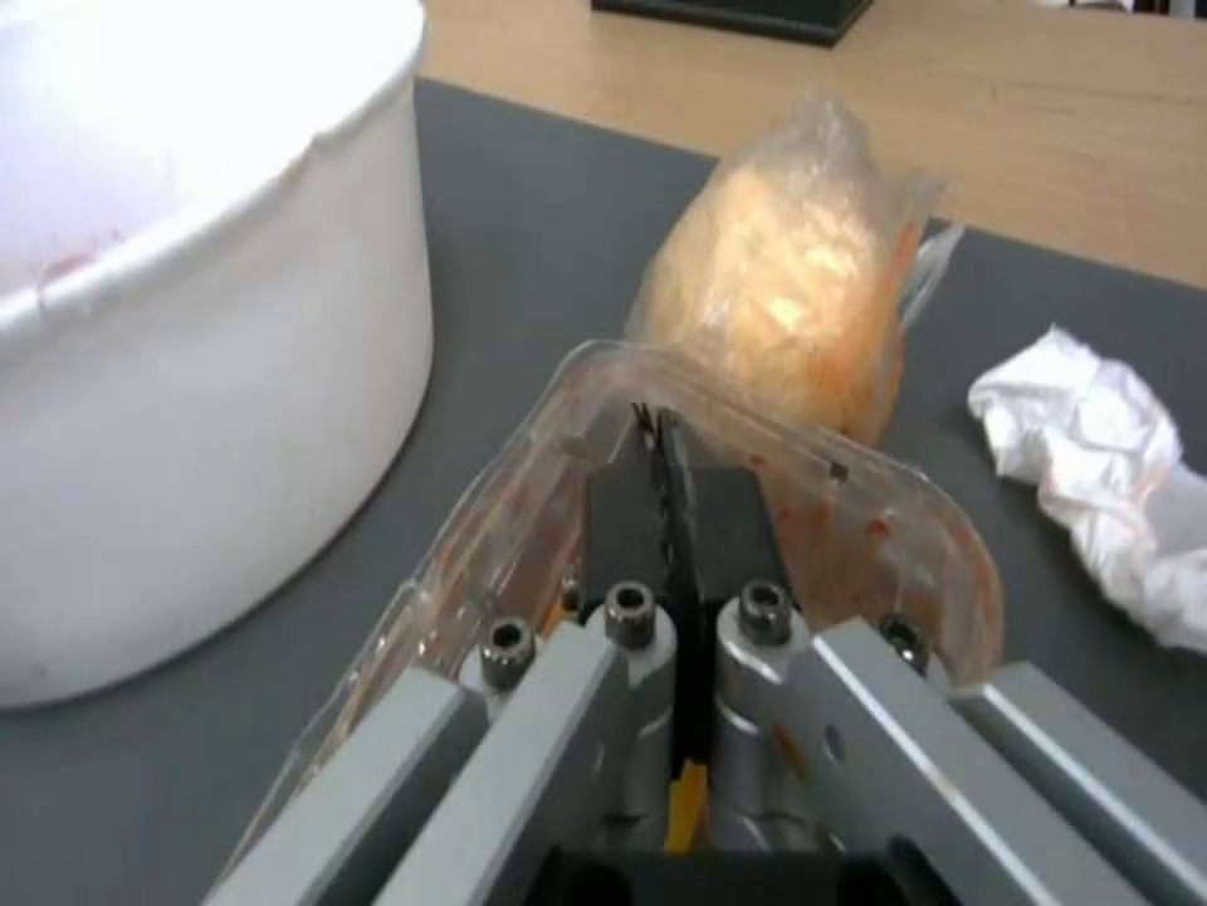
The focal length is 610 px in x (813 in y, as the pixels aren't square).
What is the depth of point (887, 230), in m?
0.169
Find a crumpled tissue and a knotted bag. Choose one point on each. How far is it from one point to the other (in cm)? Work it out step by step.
Crumpled tissue: pixel (1099, 447), depth ≈ 16.4 cm
Knotted bag: pixel (786, 271), depth ≈ 16.5 cm
Gap across the image ≈ 9.2 cm
Depth gap = 16.5 - 16.4 = 0.1 cm
Total distance = √(gap across the image² + depth gap²) = √(9.2² + 0.1²) = 9.2 cm
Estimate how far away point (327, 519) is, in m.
0.181
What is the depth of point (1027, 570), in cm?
16.5
